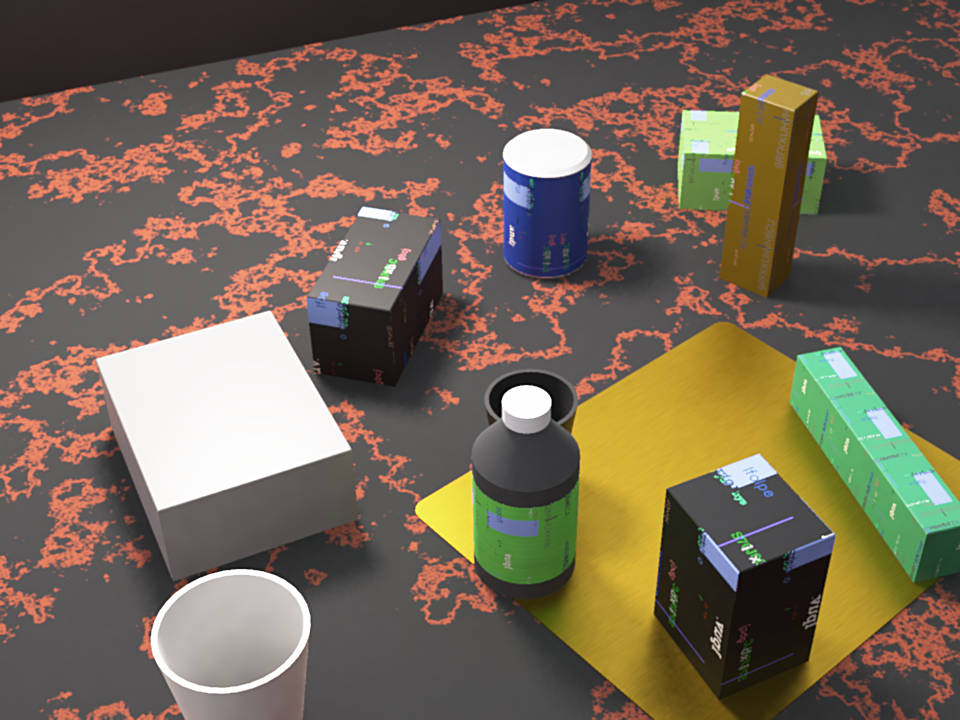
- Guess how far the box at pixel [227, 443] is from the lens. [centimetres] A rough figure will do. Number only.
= 96
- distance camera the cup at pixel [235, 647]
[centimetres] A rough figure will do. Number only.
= 86
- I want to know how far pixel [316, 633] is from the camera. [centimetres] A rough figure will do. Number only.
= 92
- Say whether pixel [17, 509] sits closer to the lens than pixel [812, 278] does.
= Yes
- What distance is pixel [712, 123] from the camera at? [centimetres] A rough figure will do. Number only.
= 131
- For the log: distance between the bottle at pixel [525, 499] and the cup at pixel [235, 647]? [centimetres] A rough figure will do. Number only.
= 20
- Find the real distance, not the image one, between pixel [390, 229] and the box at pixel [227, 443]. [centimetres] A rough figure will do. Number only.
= 27
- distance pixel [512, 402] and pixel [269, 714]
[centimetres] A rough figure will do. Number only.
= 24
